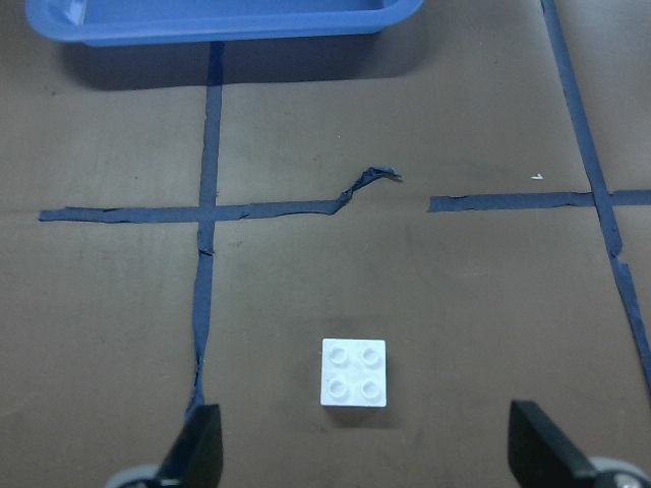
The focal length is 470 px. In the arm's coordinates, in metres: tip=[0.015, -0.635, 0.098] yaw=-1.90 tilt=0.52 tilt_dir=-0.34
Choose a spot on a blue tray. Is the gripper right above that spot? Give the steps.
Blue tray: pixel (201, 25)
Going straight down, the gripper lands at: (351, 426)
Offset right in the picture ≈ -0.088 m
Offset up in the picture ≈ 0.235 m
Picture right, in the arm's axes = (cos(yaw), sin(yaw)) = (cos(-1.90), sin(-1.90)) = (-0.323, -0.946)
Picture up, in the arm's axes = (-sin(yaw), cos(yaw)) = (0.946, -0.323)
Move = offset right × picture right + offset up × picture up = -0.088 × (-0.323, -0.946) + 0.235 × (0.946, -0.323) = (0.251, 0.007) m
Goal = tip + move = (0.015, -0.635) + (0.251, 0.007) = (0.266, -0.628) m
Distance to move = √(0.251² + 0.007²) = 0.251 m
Lined up (within 0.02 m)? 0.251 ≥ 0.02, so no
